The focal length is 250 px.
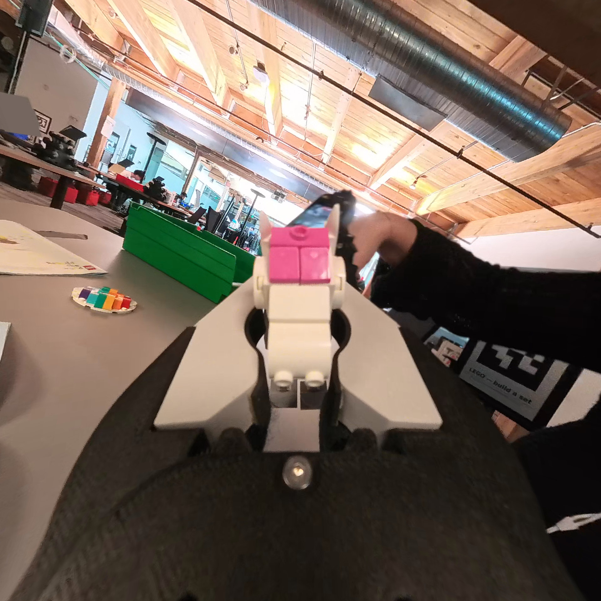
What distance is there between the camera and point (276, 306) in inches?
3.15

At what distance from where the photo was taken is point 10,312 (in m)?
0.219

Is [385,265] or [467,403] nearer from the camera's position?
[467,403]

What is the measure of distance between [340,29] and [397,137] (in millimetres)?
2755

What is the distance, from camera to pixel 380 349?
84 millimetres

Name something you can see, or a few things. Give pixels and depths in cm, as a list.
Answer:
- grey table (81, 351): 21.5 cm
- marker card (517, 374): 69.6 cm
- instruction booklet (35, 250): 34.6 cm
- green bin (182, 250): 49.8 cm

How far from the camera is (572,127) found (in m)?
2.640

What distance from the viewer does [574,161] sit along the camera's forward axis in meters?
2.627

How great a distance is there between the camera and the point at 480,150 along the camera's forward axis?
140.06 inches

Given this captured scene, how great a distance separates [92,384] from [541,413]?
914 millimetres

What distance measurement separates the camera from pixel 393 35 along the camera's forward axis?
182.2 cm

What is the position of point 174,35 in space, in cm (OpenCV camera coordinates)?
(-216.6, -454.5, 432.5)

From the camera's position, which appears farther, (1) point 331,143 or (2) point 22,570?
(1) point 331,143

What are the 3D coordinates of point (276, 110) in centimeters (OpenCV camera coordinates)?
(-44.0, -354.1, 469.6)

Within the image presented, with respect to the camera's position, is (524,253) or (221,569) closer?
(221,569)

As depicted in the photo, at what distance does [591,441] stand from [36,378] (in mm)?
460

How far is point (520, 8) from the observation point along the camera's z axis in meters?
1.557

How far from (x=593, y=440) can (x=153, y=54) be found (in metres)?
6.994
